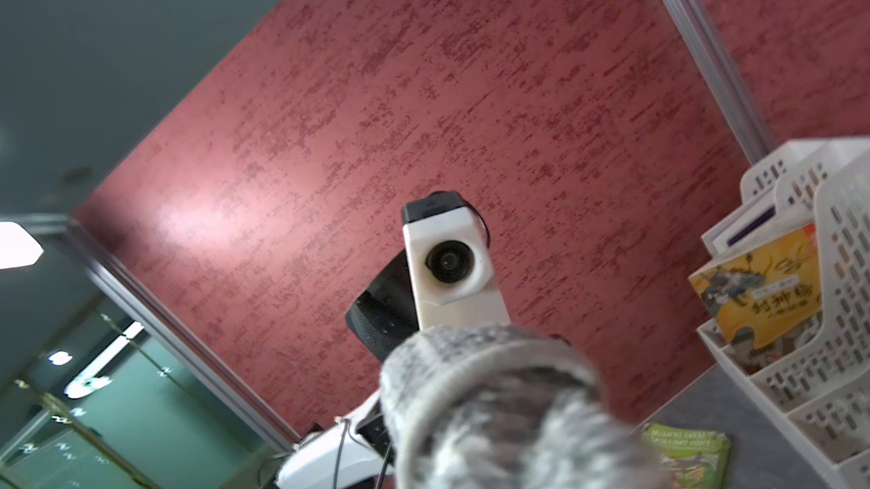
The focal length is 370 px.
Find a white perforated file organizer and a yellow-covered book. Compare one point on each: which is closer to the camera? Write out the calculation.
White perforated file organizer: pixel (858, 400), depth ≈ 45.7 cm
Yellow-covered book: pixel (758, 285), depth ≈ 53.1 cm
Depths: 45.7 < 53.1
Closer to the camera: white perforated file organizer
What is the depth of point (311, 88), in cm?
62.0
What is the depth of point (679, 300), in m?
0.750
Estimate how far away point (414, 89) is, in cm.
63.3
